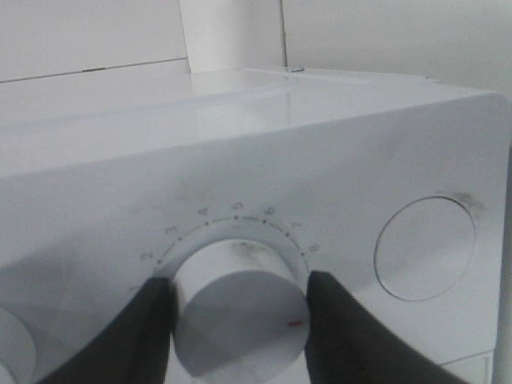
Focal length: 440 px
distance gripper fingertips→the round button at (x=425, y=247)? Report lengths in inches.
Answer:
2.5
